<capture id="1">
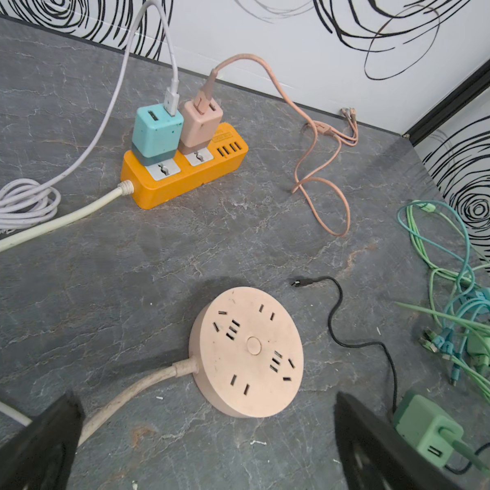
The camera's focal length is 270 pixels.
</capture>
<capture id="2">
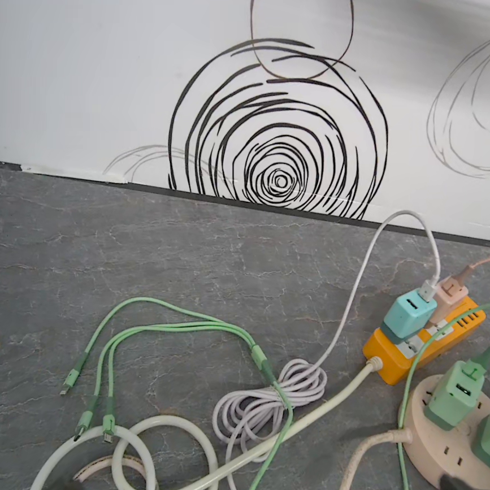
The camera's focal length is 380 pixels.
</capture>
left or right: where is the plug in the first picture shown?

Left

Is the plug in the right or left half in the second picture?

Right

